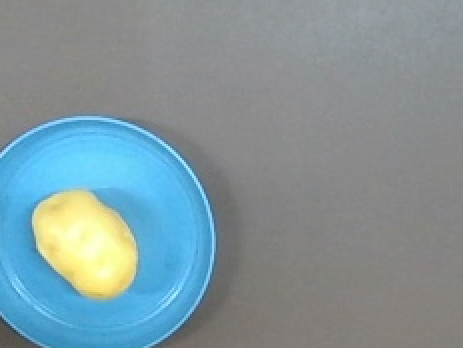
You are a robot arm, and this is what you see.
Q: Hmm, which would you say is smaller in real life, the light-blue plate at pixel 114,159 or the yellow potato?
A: yellow potato
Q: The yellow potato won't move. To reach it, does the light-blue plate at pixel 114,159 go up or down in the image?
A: down
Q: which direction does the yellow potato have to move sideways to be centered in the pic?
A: right
